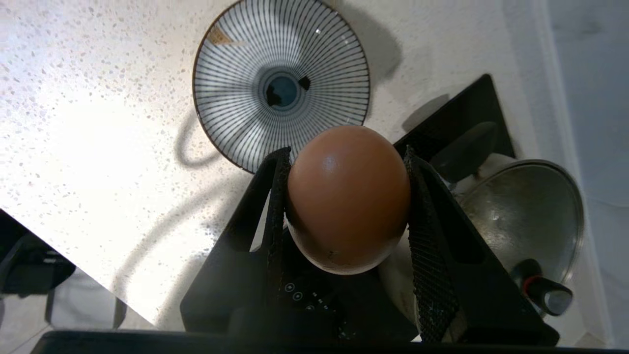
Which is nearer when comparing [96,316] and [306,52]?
[306,52]

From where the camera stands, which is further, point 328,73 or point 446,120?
point 446,120

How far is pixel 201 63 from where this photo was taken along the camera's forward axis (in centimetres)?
30.2

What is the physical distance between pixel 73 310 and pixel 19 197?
0.784m

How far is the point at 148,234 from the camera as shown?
0.336 meters

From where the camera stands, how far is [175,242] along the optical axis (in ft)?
1.142

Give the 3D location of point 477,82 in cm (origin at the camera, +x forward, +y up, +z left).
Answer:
(42.3, 12.8, -22.0)

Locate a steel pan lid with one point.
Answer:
(526, 217)

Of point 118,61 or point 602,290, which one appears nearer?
point 118,61

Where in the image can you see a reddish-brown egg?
(348,196)

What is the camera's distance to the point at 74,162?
0.292 meters

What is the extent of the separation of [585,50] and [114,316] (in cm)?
119.9

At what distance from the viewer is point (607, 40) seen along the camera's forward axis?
40.5 centimetres

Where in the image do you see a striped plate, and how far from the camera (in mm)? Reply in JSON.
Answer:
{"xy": [280, 83], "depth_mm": 332}

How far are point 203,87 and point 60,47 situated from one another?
0.375 ft

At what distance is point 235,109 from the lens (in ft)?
1.065

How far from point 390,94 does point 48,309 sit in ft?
3.423

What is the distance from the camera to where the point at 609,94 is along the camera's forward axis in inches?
17.07

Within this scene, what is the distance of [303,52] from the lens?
1.090ft

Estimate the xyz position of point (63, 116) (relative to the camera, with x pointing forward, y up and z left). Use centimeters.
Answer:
(27.8, 5.5, 21.9)
